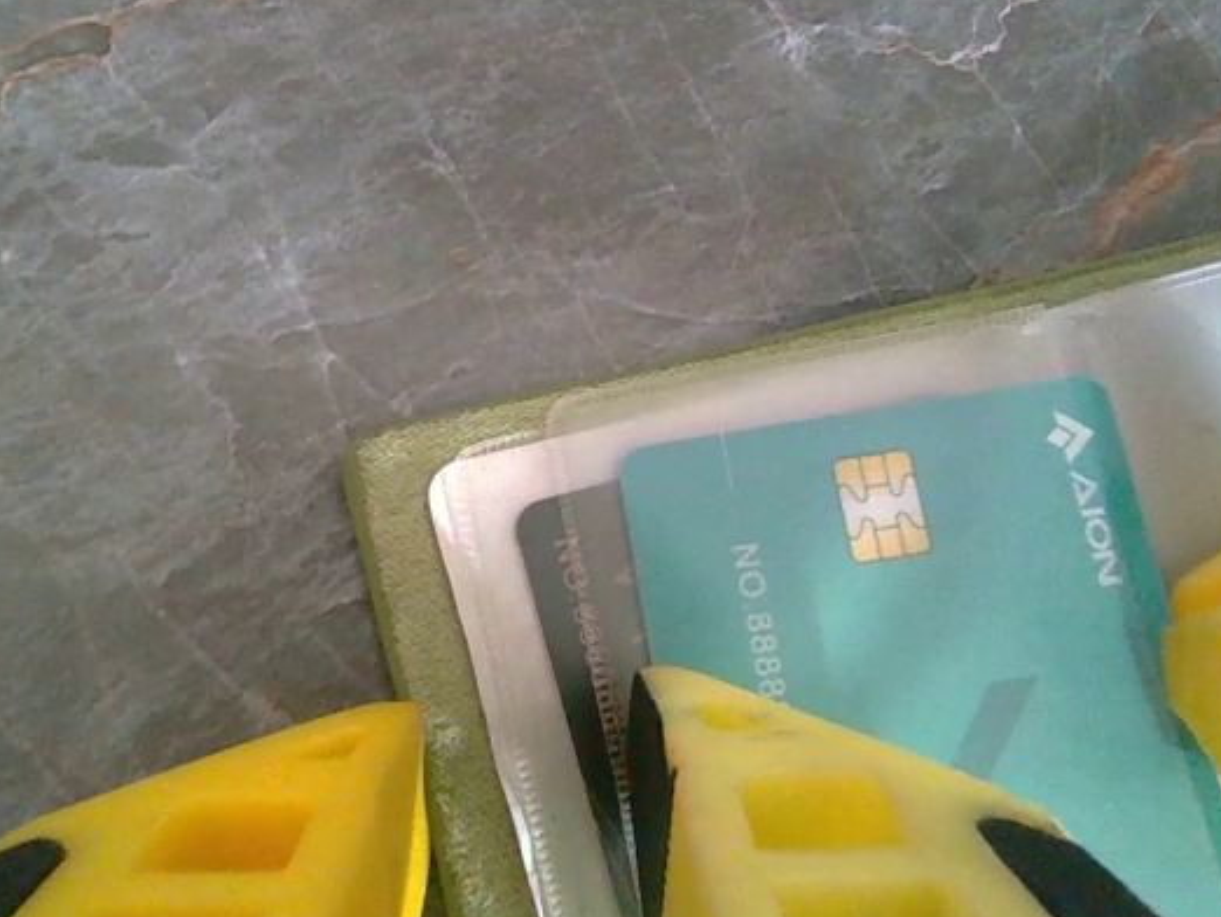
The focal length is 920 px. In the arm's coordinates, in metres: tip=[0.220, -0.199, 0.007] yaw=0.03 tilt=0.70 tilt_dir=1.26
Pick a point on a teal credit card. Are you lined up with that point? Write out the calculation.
Teal credit card: at (925, 574)
Where the gripper would land, going straight down: (541, 723)
Gap right in the picture ≈ 0.039 m
Gap up in the picture ≈ 0.014 m
Picture right, in the arm's axes = (cos(yaw), sin(yaw)) = (cos(0.03), sin(0.03)) = (1.000, 0.030)
Picture up, in the arm's axes = (-sin(yaw), cos(yaw)) = (-0.030, 1.000)
Move = gap right × picture right + gap up × picture up = 0.039 × (1.000, 0.030) + 0.014 × (-0.030, 1.000) = (0.039, 0.015) m
New position = tip + move = (0.220, -0.199) + (0.039, 0.015) = (0.259, -0.184) m
Length of the move = √(0.039² + 0.015²) = 0.042 m
Lined up (within 0.02 m)? 0.042 ≥ 0.02, so no
